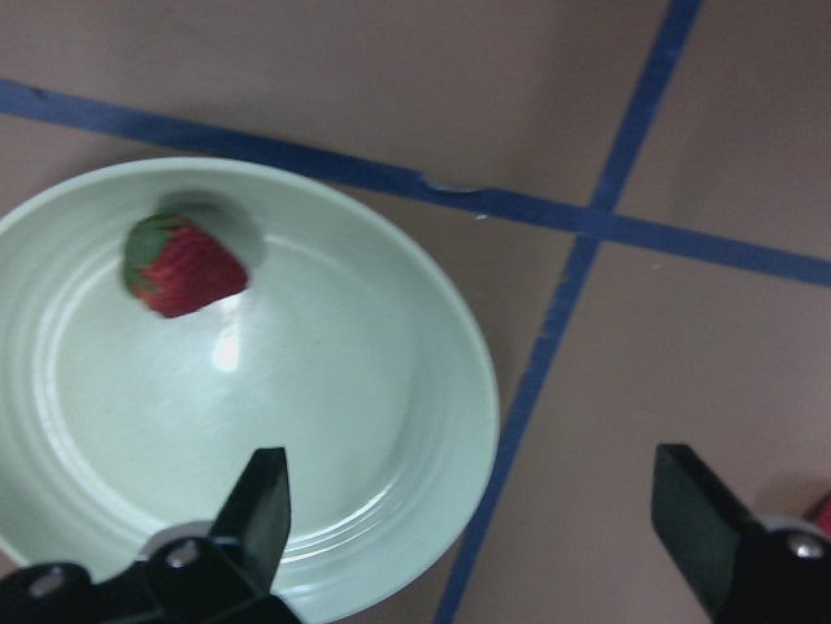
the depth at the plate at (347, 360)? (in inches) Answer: approx. 8.9in
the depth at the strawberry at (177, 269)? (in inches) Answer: approx. 7.5in
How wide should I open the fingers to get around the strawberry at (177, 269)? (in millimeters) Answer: approx. 33mm
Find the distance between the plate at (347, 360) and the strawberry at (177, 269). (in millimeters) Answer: approx. 68mm
